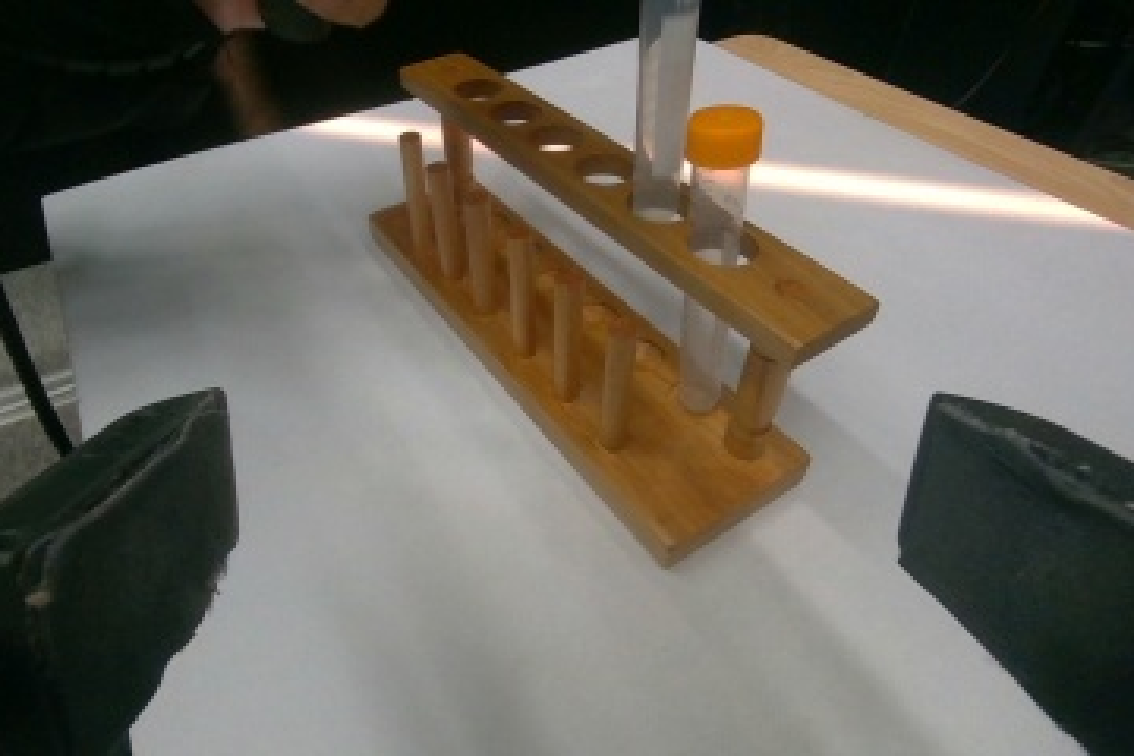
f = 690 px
Prompt: For a two-finger grasp, how wide is the orange cap near (726, 124), in centimeters? Number only.
Response: 1.9

Prompt: How far is the orange cap near (726, 124) away from the wooden rack near (685, 467), in centimeters? Number only.
Response: 11.6

Prompt: Which is nearer to the camera, would you say: the wooden rack near (685, 467) or the orange cap near (726, 124)?
Response: orange cap

